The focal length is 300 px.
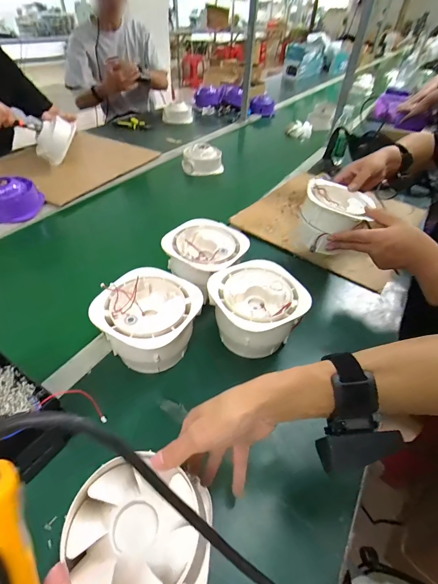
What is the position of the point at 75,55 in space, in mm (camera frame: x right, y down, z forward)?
(-749, -1234, 1584)

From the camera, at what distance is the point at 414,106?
5.903ft

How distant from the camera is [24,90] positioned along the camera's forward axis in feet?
3.764

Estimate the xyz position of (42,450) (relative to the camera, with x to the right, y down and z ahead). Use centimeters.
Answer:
(-20.8, 18.7, 35.6)

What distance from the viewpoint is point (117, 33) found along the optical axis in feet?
5.368

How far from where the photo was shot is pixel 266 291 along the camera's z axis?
0.484m

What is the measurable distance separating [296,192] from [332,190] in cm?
35.0

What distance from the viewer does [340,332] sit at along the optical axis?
1.947 ft

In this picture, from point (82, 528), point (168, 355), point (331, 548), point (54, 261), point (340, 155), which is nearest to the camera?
point (82, 528)

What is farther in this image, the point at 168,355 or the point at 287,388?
the point at 168,355

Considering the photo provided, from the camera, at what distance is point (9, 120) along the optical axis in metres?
0.806

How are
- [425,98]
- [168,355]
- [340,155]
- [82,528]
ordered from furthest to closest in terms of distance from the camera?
1. [425,98]
2. [340,155]
3. [168,355]
4. [82,528]

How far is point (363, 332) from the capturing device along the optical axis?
1.903 ft

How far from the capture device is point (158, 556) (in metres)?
0.258

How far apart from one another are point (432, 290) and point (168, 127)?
1396mm

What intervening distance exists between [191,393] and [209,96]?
5.778 ft

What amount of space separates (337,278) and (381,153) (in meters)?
0.299

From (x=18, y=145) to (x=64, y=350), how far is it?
880 mm

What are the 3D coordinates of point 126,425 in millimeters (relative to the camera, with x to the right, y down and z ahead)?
(-121, 174, 394)

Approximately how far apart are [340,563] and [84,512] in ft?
0.863

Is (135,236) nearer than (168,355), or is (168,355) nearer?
(168,355)

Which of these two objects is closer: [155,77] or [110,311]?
[110,311]

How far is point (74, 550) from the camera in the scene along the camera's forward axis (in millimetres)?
250
